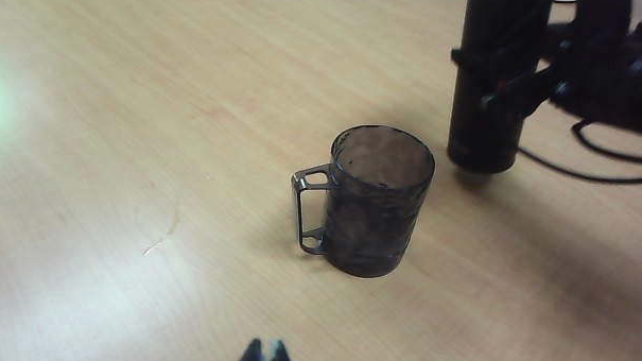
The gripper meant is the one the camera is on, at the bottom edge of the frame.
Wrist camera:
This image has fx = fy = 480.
[request] How big is the gap between the gripper tips and the black thermos cup seen at [493, 68]?
[reply] 33.3 centimetres.
